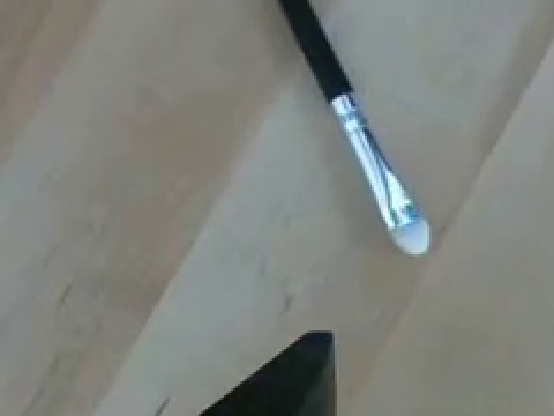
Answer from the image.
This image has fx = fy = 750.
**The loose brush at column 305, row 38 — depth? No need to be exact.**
16 centimetres.

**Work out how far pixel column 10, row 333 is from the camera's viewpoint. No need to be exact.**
16 centimetres.

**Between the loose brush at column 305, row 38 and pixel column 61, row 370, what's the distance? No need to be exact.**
9 centimetres.

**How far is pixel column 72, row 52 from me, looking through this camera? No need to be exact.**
17 centimetres.

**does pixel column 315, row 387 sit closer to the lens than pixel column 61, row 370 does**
Yes.

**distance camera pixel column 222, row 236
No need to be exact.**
16 centimetres.

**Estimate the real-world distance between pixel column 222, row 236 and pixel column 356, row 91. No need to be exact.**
4 centimetres.

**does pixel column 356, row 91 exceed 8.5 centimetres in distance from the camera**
Yes.

